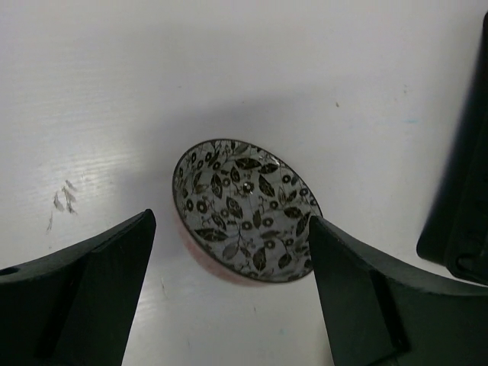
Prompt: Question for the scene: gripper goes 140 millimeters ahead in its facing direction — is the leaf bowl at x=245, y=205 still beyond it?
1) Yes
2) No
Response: 2

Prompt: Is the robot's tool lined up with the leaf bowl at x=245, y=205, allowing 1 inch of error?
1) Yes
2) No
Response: 2

